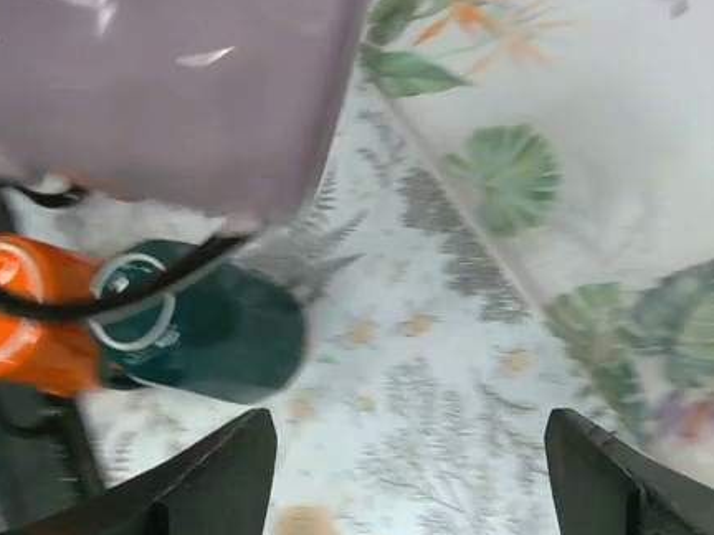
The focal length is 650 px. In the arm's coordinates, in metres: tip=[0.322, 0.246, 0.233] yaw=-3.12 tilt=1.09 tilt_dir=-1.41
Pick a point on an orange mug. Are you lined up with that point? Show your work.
Orange mug: pixel (52, 357)
Where the gripper would land if lowered vertically: (512, 456)
Offset right in the image ≈ -0.254 m
Offset up in the image ≈ 0.056 m
Image right, in the arm's axes = (cos(yaw), sin(yaw)) = (cos(-3.12), sin(-3.12)) = (-1.000, -0.022)
Image up, in the arm's axes = (-sin(yaw), cos(yaw)) = (0.022, -1.000)
Move = offset right · image right + offset up · image up = -0.254 · (-1.000, -0.022) + 0.056 · (0.022, -1.000) = (0.255, -0.050) m
Target = tip + move = (0.322, 0.246) + (0.255, -0.050) = (0.577, 0.196) m
Length of the move = √(0.255² + (-0.050)²) = 0.260 m
Lined up (within 0.02 m)? 0.260 ≥ 0.02, so no
